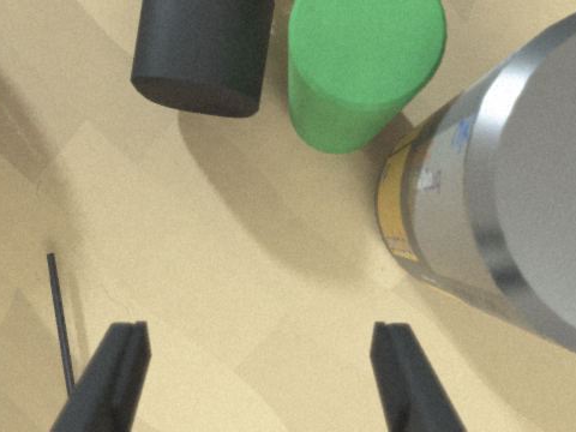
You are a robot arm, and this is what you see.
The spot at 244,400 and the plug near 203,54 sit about 5.4 inches from each other.
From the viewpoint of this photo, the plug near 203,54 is 6.3 inches away.
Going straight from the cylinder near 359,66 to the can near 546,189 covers 2.1 inches.
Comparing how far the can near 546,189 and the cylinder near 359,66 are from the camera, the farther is the cylinder.
